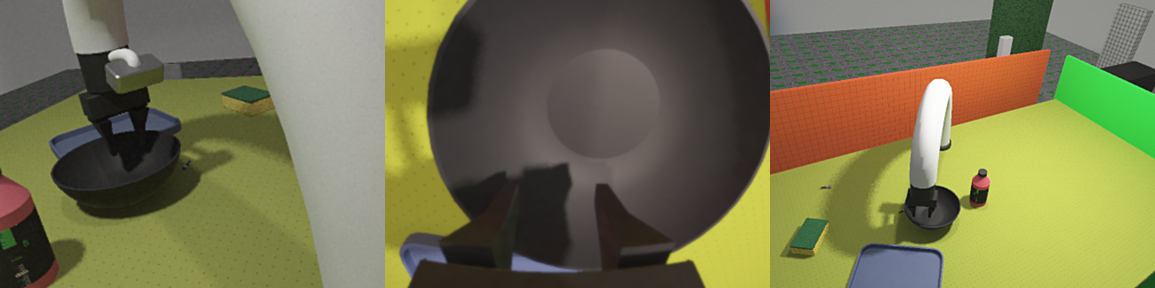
What's the range from the camera to the bowl located at (602, 93)? Tell me briefly. -> Looks like 15.6cm.
I'd like the distance from the camera to point (561, 206). Tell me briefly. -> About 16.8cm from the camera.
How far back from the lens is point (426, 29)? Tell me briefly. -> The depth is 13.3cm.
Depth check: which is nearer the camera, point (457, 179) or point (722, 134)? Tell me briefly. -> Pretty sure it's point (457, 179).
What's the range from the camera to point (589, 50)? Tell me briefly. -> Estimated at 14.4cm.
is the camera less than 8cm away from point (399, 94) -> no
Judge whether point (541, 158) lies more than 8cm away from the camera. -> yes
